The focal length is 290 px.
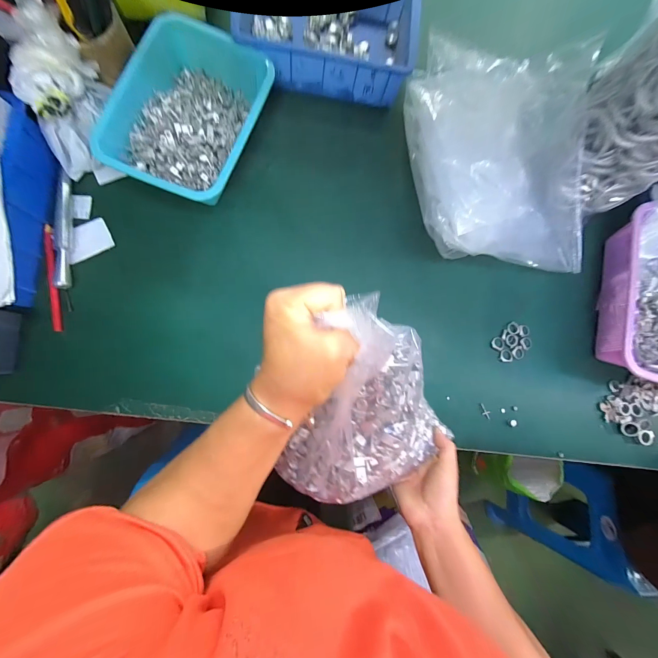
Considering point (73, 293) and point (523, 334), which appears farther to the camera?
point (523, 334)

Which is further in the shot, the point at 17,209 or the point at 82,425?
the point at 82,425

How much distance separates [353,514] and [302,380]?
720mm

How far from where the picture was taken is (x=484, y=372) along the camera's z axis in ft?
1.67

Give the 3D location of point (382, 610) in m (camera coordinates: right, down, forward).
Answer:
(0.038, 0.201, 0.206)

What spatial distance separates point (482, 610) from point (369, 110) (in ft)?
2.46

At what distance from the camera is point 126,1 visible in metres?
0.47

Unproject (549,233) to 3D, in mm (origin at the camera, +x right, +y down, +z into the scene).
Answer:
(401, -174, 526)

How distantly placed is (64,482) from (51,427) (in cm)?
68.5

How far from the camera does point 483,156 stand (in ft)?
1.67

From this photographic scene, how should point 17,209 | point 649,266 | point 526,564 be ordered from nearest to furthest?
point 17,209 < point 649,266 < point 526,564

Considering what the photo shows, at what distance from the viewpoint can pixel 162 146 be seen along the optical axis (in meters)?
0.41

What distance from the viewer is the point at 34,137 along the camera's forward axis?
412 millimetres

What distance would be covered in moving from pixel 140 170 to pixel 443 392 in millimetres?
587

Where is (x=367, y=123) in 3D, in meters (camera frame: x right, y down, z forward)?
(0.073, -0.395, 0.555)

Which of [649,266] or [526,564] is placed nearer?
[649,266]

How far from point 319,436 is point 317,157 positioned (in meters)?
0.49

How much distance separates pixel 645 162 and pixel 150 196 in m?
0.77

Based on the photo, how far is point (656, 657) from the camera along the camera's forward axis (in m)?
0.97

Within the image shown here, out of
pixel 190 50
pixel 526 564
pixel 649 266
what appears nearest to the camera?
pixel 190 50

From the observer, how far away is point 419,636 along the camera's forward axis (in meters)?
0.19

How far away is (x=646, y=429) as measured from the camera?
0.50 meters

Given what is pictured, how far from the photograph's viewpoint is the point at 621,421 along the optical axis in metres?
0.50
